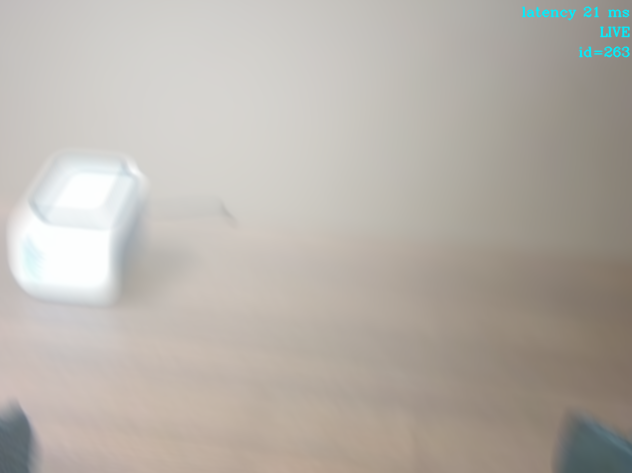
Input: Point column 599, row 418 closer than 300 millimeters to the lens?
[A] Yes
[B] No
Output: B
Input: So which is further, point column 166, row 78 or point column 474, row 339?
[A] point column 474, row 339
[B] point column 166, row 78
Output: B
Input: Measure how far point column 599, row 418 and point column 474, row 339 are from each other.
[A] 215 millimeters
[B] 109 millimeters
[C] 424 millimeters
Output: B
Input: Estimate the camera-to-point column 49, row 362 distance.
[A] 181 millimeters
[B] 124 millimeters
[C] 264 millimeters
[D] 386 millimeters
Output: D
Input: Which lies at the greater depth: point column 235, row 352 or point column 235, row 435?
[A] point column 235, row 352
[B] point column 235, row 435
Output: A
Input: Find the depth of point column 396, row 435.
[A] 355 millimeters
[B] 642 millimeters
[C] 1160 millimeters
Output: A
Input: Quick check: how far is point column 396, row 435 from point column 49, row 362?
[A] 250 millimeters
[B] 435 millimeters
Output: A
